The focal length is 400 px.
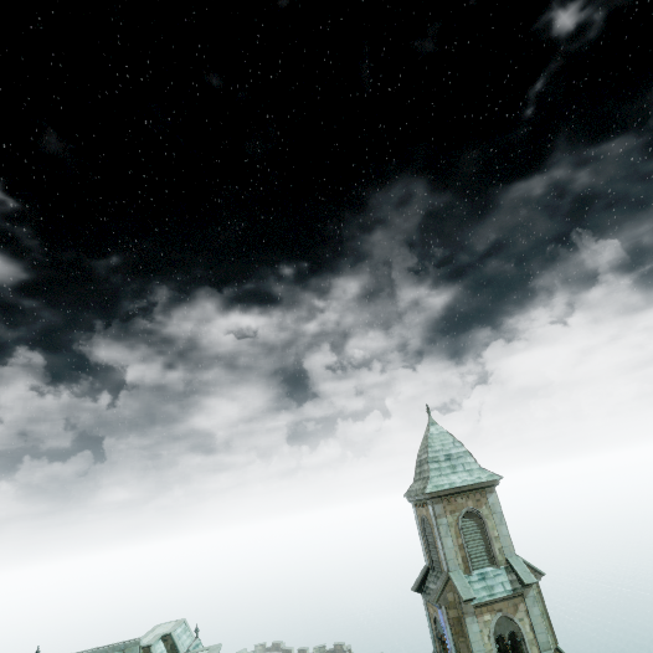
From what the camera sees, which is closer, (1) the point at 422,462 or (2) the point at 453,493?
(2) the point at 453,493

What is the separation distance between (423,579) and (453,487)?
7670mm

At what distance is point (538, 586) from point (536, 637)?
2.83 m

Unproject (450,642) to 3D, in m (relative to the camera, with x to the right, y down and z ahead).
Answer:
(7.78, 20.82, 23.23)

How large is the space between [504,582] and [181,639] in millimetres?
37338

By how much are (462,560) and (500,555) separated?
271 cm

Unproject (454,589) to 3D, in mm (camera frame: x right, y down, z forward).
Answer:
(8174, 17685, 23636)

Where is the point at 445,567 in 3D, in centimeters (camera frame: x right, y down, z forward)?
(793, 1717, 2491)

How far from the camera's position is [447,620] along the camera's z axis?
23.2 meters

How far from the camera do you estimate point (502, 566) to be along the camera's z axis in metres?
24.7

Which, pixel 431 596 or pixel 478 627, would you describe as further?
pixel 431 596

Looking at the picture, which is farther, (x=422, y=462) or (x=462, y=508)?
(x=422, y=462)

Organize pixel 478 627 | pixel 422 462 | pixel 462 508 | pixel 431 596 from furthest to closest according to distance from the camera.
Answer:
1. pixel 422 462
2. pixel 462 508
3. pixel 431 596
4. pixel 478 627

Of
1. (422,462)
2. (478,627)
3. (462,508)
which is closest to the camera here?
(478,627)

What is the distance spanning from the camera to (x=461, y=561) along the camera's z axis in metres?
24.7

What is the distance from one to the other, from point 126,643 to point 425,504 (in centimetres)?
1999

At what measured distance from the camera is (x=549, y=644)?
2216 cm

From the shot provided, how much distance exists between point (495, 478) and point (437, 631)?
10993 millimetres

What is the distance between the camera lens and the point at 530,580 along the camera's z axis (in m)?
23.3

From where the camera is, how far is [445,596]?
77.9ft

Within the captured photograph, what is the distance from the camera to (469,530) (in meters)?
25.7

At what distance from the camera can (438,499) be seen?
1041 inches

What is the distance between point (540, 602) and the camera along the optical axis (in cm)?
2384
